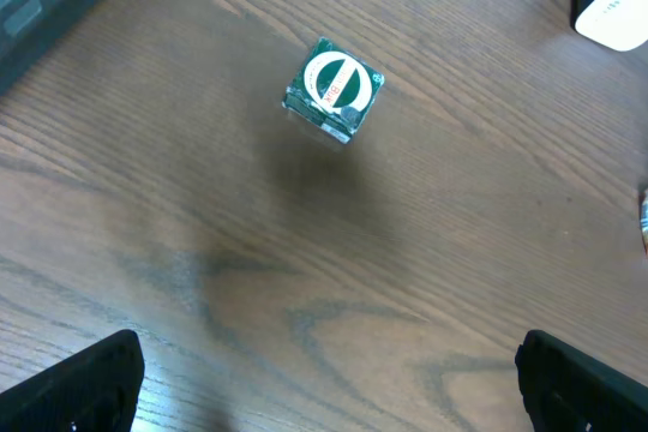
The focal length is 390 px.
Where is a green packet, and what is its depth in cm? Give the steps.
Location: (336, 84)
Endpoints: (301, 70), (367, 111)
Size in the image = sqrt((367 - 301)**2 + (111 - 70)**2) = 78 px
Actual size ~ 6.1 cm
Distance = focal length * actual size / size in the image = 390 * 6.1 / 78 = 30.5 cm
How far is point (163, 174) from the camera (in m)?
0.275
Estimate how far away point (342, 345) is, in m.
0.284
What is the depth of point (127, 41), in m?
0.291
